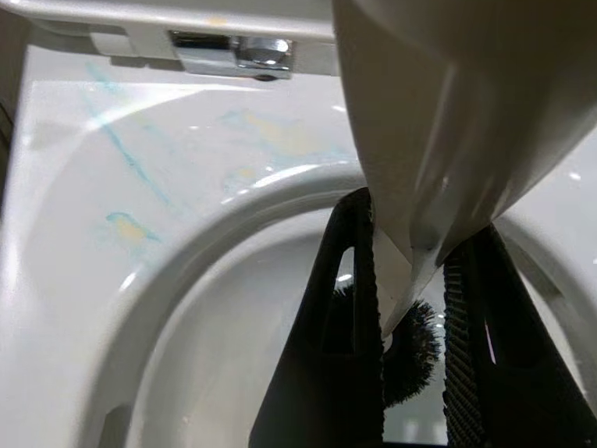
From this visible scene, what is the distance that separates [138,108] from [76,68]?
0.134 ft

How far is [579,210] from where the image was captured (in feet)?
0.822

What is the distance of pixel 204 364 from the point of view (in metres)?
0.354

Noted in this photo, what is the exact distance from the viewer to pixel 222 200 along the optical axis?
0.879ft

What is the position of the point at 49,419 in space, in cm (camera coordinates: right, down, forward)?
(-11.9, 9.4, 25.4)

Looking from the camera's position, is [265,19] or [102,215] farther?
[102,215]

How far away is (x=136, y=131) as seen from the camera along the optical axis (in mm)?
277

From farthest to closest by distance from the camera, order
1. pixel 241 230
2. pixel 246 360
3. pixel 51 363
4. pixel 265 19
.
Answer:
pixel 246 360 > pixel 241 230 > pixel 51 363 > pixel 265 19

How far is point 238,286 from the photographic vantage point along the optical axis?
0.343 m

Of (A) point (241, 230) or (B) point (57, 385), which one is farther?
(A) point (241, 230)

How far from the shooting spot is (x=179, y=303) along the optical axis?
0.318 metres

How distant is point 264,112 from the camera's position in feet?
0.895

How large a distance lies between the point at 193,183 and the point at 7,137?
9.32 inches

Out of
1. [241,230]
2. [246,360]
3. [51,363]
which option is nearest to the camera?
[51,363]

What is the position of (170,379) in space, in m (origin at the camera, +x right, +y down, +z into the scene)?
(-0.081, 0.100, 0.333)

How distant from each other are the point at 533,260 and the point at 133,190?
0.225 m

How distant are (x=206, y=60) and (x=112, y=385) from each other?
0.179 metres

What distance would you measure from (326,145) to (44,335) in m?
0.170

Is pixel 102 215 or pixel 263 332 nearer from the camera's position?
pixel 102 215

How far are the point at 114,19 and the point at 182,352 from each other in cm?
19.9

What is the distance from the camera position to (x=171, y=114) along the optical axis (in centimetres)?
27.7

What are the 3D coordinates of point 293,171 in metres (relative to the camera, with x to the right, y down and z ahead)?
(-0.002, -0.028, 0.268)

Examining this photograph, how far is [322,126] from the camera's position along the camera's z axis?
0.888 ft
